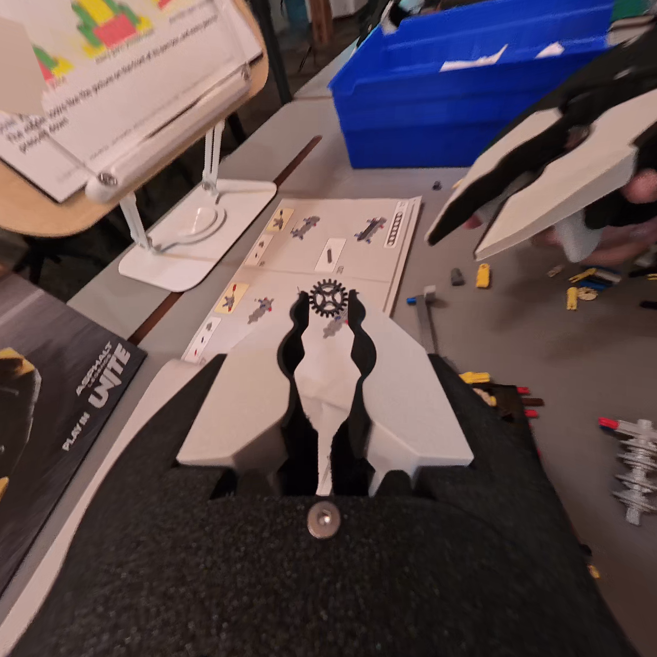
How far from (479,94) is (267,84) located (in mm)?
3769

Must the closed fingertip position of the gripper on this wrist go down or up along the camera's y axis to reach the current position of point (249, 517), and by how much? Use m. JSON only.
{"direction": "down", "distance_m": 0.049}

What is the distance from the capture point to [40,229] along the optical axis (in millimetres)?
212

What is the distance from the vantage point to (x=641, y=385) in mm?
182

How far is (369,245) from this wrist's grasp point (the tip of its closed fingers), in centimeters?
17.8

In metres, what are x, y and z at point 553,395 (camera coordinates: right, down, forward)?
(0.155, 0.046, 0.190)

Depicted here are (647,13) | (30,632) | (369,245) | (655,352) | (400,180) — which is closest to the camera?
(30,632)

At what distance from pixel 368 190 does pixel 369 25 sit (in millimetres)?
443

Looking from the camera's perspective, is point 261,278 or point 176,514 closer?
point 176,514

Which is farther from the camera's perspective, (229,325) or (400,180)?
(400,180)

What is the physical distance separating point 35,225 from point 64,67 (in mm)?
124

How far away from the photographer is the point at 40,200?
21.0 centimetres

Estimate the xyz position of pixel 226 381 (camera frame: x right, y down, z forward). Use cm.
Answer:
(-3.1, 1.6, 8.4)

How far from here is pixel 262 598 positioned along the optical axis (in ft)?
0.135

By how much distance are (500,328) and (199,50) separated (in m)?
0.389

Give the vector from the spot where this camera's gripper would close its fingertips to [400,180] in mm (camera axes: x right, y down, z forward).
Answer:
(94, -180, 210)

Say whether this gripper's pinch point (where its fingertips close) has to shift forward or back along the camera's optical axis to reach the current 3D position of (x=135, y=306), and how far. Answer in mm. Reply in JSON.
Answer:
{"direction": "forward", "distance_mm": 193}

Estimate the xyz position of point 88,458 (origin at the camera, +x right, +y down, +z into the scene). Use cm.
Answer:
(-21.3, 11.5, 24.4)

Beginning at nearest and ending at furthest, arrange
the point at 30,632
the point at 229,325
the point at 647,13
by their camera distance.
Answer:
the point at 30,632 → the point at 229,325 → the point at 647,13

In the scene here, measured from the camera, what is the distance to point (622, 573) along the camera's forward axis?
140 millimetres

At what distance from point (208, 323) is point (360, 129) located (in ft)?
1.007

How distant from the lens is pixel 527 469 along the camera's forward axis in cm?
6.2

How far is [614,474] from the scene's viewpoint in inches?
6.33

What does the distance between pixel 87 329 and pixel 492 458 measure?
1.006 ft

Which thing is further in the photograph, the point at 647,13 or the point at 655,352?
the point at 647,13

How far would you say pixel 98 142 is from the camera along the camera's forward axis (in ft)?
0.745

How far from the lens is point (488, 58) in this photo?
359 millimetres
